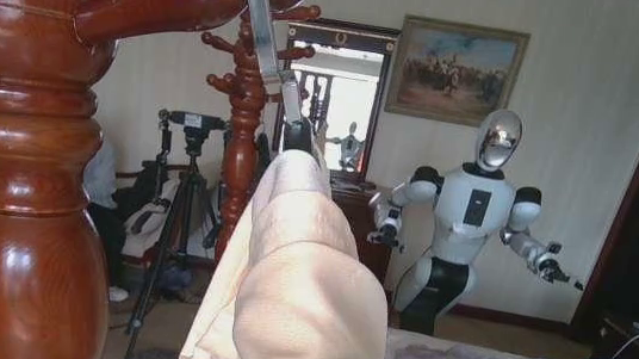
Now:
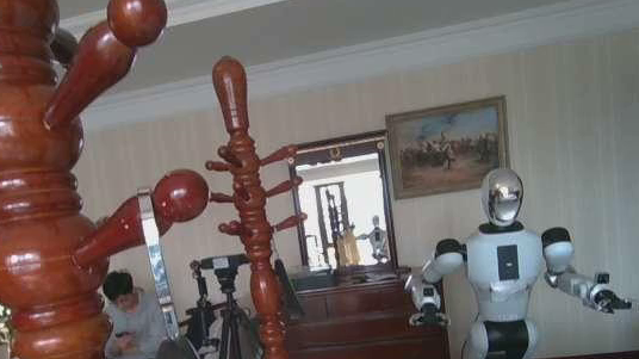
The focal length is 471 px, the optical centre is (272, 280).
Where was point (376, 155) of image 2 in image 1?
[380, 57]
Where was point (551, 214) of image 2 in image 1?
[529, 172]
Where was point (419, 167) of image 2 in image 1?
[419, 84]
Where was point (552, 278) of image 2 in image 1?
[507, 234]
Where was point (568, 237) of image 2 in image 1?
[539, 200]
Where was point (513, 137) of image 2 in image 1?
[520, 83]
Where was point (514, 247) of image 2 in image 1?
[488, 195]
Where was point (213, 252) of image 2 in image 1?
[187, 107]
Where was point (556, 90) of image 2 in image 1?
[580, 45]
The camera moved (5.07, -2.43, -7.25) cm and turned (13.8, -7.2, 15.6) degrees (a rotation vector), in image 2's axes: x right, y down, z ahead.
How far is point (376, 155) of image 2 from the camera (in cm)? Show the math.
In image 1: (380, 57)
Lens distortion: small
With the camera's turn undone = (380, 57) rotated by (-13.8, 7.2, -15.6) degrees = (385, 152)
Disparity in x = 385 - 376 = 9 px, too small to triangulate
Depth ≈ 335.2 cm
